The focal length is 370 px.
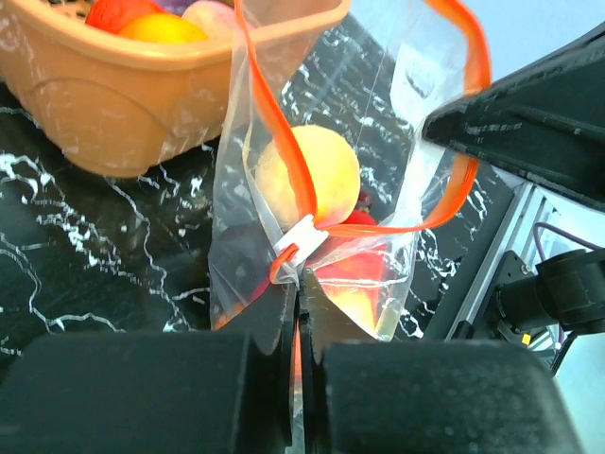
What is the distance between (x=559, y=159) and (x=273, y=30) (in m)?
0.193

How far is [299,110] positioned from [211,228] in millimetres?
215

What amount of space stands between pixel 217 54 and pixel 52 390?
227mm

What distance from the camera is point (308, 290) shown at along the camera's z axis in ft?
0.391

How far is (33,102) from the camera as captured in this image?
0.872ft

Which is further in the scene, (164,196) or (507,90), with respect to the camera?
(164,196)

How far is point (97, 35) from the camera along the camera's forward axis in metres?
0.183

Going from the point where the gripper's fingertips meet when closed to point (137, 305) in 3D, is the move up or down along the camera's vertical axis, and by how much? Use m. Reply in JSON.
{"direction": "down", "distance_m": 0.041}

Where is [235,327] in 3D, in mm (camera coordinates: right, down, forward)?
(-16, 23, 88)

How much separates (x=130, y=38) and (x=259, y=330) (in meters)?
0.233

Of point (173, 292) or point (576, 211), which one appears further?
point (576, 211)

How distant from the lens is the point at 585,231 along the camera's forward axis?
68.5 cm

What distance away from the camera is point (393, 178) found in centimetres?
50.9

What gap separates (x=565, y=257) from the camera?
1.341ft

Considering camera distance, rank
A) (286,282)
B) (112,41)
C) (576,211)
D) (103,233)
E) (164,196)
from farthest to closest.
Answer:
(576,211)
(164,196)
(103,233)
(112,41)
(286,282)

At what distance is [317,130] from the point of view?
0.872ft

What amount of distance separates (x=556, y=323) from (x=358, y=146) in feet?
1.072

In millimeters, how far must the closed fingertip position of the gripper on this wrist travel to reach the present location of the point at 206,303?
199

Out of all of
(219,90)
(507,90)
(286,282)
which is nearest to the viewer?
(286,282)

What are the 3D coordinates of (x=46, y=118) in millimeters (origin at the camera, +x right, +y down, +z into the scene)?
(-189, -82, 268)

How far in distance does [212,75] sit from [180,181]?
140 millimetres

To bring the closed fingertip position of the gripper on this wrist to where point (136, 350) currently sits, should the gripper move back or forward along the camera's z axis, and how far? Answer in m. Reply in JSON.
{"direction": "back", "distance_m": 0.115}

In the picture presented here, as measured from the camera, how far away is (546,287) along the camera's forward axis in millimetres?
424

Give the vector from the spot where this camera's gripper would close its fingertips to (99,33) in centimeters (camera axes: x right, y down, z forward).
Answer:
(-10.1, -11.9, 3.5)

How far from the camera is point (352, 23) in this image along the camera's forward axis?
24.84 inches

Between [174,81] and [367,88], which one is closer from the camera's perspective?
[174,81]

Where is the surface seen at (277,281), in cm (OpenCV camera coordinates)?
(-0.9, 1.8, 12.9)
